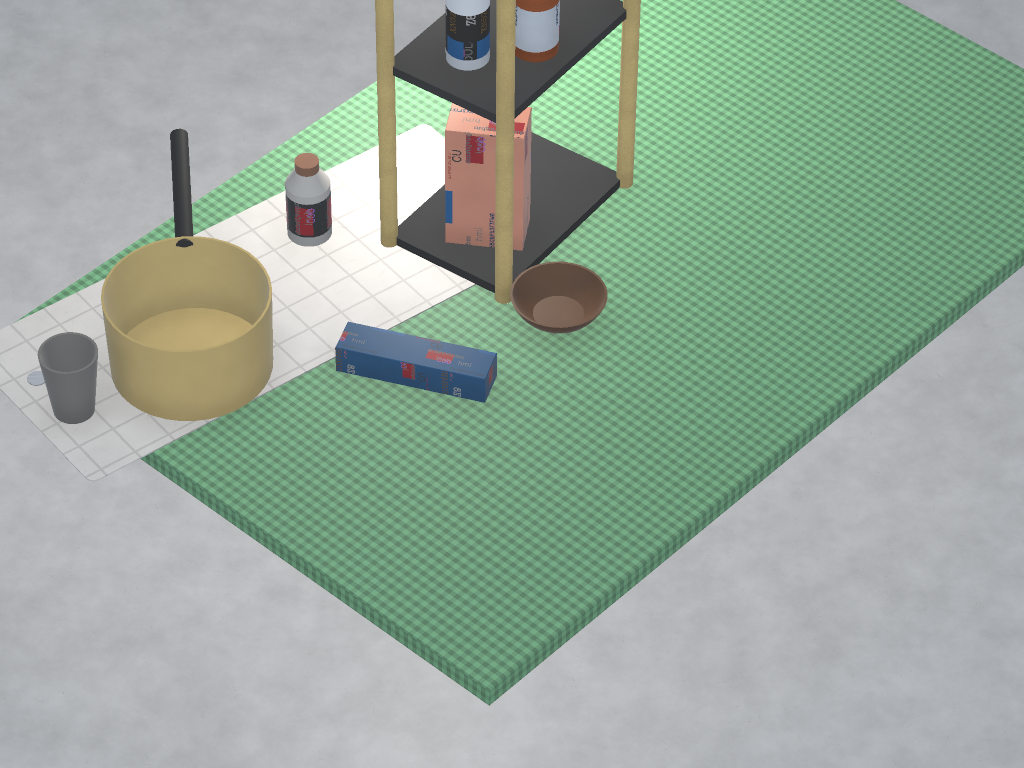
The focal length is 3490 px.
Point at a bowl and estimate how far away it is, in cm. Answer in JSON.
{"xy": [558, 296], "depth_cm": 425.8}
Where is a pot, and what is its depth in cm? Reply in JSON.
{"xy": [188, 318], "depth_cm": 422.2}
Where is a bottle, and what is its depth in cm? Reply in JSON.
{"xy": [308, 202], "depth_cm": 427.2}
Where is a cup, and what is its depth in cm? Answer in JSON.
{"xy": [70, 375], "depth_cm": 402.7}
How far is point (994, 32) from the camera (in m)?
5.679
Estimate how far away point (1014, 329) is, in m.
5.175
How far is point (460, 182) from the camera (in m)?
4.238
